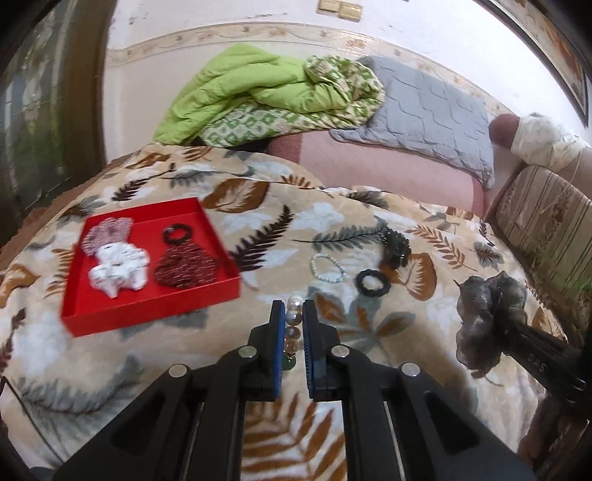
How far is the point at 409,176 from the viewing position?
0.598m

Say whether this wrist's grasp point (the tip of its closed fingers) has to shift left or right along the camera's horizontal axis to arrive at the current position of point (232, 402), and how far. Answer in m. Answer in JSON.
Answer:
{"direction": "left", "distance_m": 0.016}

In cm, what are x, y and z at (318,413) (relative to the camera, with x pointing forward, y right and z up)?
(16.7, 2.1, -14.9)

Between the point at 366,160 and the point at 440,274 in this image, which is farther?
the point at 366,160

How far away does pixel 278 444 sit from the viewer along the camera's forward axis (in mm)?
138

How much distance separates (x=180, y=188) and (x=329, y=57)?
54.1cm

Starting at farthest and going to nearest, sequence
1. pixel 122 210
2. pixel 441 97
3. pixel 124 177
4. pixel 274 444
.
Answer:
pixel 441 97 → pixel 124 177 → pixel 122 210 → pixel 274 444

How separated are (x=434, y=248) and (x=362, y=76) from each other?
0.511 metres

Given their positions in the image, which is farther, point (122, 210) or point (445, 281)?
point (445, 281)

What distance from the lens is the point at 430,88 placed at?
1.769 feet

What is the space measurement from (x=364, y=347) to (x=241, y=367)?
0.204m

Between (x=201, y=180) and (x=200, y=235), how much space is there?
0.617 ft

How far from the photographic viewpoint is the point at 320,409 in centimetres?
17.1

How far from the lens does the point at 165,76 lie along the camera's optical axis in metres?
0.641

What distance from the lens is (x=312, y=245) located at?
1.280ft

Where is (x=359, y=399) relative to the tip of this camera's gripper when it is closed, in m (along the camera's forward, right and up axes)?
(-0.081, 0.018, -0.006)

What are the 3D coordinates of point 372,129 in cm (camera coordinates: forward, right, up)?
(55.8, 22.1, 34.1)

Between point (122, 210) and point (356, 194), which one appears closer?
point (122, 210)

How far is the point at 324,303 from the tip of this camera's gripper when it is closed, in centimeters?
16.6

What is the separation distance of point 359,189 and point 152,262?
526 mm

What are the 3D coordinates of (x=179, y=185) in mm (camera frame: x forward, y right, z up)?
(474, -270, 150)

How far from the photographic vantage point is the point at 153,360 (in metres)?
0.172

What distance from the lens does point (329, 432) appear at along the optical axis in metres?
0.150

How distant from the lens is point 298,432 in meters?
0.149

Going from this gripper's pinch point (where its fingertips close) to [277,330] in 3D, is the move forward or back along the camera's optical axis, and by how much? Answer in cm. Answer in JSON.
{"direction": "back", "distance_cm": 4.3}

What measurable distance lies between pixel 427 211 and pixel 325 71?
1.642 ft

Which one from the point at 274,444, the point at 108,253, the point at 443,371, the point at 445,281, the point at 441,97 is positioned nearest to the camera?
the point at 274,444
